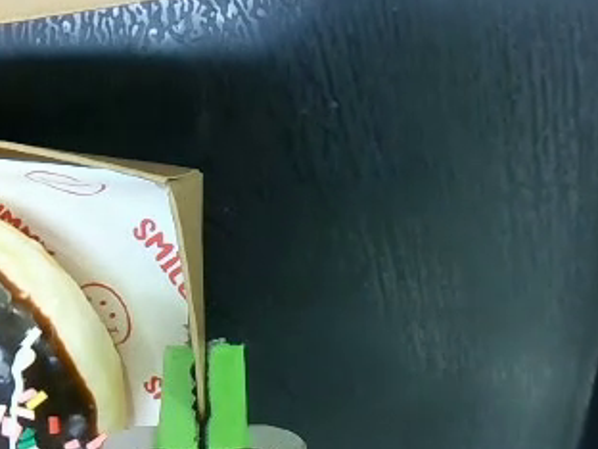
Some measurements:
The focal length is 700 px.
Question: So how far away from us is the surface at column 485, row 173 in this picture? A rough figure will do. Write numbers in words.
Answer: Nineteen centimetres

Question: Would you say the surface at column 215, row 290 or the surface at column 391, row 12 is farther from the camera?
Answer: The surface at column 215, row 290

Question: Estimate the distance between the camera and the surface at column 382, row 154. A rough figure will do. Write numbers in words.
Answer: Nineteen centimetres

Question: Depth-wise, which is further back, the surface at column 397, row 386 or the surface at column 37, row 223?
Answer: The surface at column 397, row 386

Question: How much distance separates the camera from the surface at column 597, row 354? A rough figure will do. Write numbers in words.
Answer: Twenty-two centimetres

